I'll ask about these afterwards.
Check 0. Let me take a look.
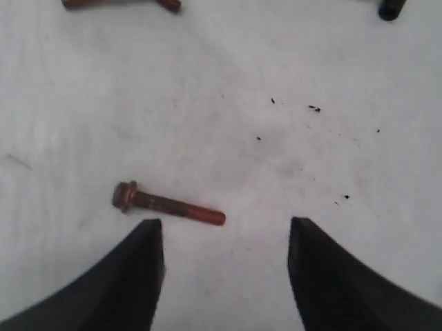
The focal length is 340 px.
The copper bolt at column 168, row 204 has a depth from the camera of 8.7 inches.
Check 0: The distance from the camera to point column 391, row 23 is 13.0 inches.
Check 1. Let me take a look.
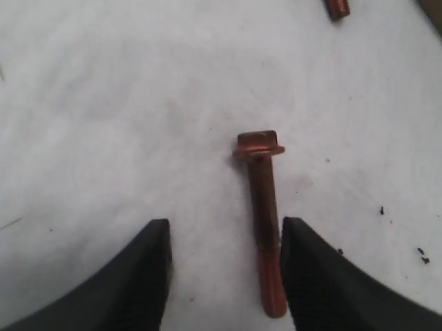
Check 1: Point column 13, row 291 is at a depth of 4.4 inches.
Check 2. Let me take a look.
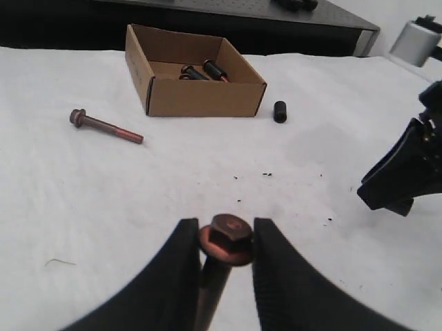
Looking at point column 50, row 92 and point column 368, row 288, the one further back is point column 50, row 92.
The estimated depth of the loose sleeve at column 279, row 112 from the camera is 18.1 inches.
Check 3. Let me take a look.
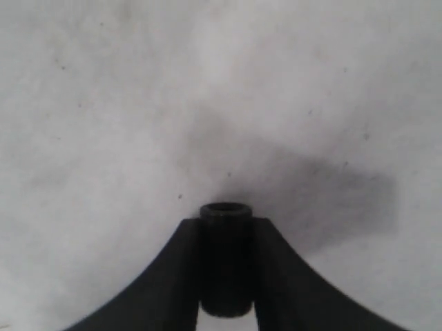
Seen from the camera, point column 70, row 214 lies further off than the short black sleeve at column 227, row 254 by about 1.2 inches.
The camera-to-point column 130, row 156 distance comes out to 5.4 inches.
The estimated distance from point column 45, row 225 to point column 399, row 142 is 5.7 inches.
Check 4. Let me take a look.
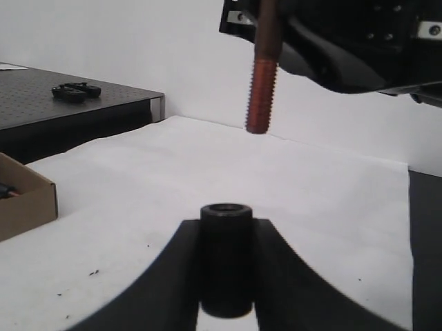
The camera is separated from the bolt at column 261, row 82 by 4.5 inches.
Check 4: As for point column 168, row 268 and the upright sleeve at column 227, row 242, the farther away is the upright sleeve at column 227, row 242.
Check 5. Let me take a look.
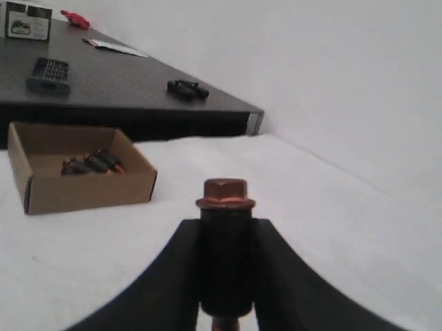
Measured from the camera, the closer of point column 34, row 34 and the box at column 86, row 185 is the box at column 86, row 185.
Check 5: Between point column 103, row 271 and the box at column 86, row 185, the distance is 4.0 inches.
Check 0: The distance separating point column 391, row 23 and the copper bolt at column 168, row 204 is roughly 10.8 inches.
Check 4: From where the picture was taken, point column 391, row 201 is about 22.0 inches away.
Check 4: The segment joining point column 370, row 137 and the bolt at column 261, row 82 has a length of 28.1 inches.
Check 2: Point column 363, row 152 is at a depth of 17.9 inches.
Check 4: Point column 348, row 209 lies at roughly 20.6 inches from the camera.
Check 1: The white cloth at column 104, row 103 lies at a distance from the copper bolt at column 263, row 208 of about 2.9 inches.
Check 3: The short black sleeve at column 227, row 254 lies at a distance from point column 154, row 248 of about 1.7 inches.
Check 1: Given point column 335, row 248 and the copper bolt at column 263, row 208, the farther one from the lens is point column 335, row 248.
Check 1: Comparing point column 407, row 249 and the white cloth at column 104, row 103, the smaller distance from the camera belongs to the white cloth at column 104, row 103.
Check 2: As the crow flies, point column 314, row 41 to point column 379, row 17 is 9.0 inches.
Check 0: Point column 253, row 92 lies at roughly 10.4 inches from the camera.
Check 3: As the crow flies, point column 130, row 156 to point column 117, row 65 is 1.4 inches.
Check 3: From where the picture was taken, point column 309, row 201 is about 5.5 inches away.
